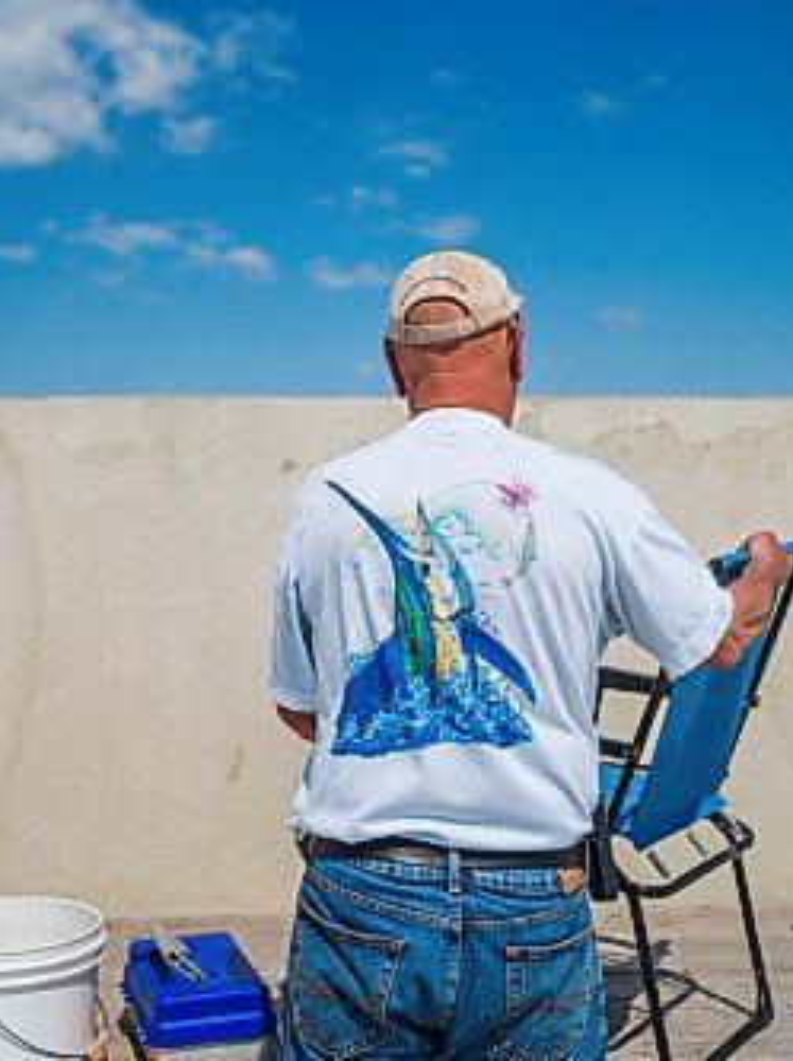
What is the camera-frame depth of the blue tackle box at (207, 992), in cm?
251.8
